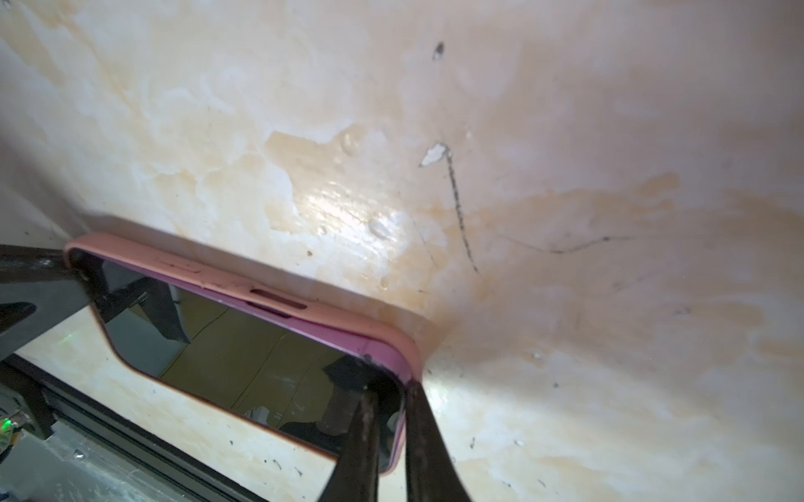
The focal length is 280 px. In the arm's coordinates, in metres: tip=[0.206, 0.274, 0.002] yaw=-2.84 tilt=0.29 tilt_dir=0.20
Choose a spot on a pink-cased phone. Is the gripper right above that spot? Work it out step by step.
Pink-cased phone: at (350, 331)
Where the gripper would land: (386, 399)
Error right in the image ≈ -0.013 m
Error up in the image ≈ 0.021 m
Image right, in the arm's axes = (cos(yaw), sin(yaw)) = (cos(-2.84), sin(-2.84)) = (-0.955, -0.297)
Image up, in the arm's axes = (-sin(yaw), cos(yaw)) = (0.297, -0.955)
Move = error right × image right + error up × image up = -0.013 × (-0.955, -0.297) + 0.021 × (0.297, -0.955) = (0.019, -0.016) m
Target = tip + move = (0.206, 0.274) + (0.019, -0.016) = (0.225, 0.258) m
Length of the move = √(0.019² + (-0.016)²) = 0.025 m
Lined up (within 0.02 m)? 0.025 ≥ 0.02, so no
